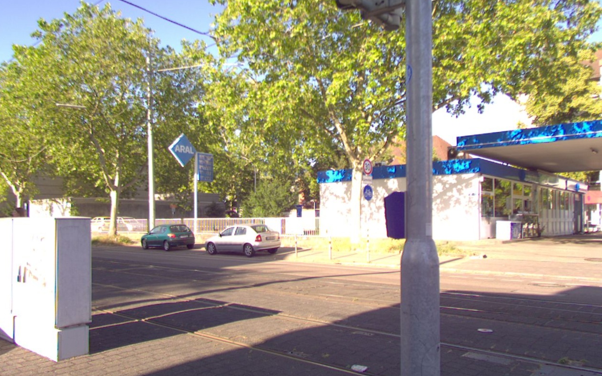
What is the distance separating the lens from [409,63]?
1.90 meters

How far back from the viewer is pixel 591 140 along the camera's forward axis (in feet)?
69.5

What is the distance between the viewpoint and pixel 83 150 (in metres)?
36.0

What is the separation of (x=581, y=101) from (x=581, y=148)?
30.9m

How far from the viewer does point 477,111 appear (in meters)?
20.9

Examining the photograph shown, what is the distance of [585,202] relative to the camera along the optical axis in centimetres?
4186

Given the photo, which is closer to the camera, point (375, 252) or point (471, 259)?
point (471, 259)

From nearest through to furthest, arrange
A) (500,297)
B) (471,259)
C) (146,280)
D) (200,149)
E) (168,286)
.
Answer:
(500,297)
(168,286)
(146,280)
(471,259)
(200,149)

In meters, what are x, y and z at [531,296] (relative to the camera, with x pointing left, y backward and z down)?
(-4.09, -8.51, 1.87)

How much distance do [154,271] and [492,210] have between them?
61.0 feet

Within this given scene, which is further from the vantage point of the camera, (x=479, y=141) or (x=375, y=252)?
(x=479, y=141)

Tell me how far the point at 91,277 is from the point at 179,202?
47.8m

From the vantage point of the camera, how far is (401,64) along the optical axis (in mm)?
1888

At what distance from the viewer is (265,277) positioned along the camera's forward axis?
38.0 ft

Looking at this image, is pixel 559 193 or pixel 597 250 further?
pixel 559 193

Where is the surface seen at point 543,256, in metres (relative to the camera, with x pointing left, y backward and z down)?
(-8.82, -17.48, 2.42)

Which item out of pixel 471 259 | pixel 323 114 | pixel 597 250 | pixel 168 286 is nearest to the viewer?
pixel 168 286

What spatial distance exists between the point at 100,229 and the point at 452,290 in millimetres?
35227

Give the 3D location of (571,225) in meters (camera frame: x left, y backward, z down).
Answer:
(-21.25, -37.94, 2.86)

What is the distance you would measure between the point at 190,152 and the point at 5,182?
856 inches

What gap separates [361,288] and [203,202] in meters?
49.6

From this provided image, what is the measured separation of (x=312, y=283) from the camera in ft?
33.7

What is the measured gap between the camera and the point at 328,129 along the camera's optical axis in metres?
26.0
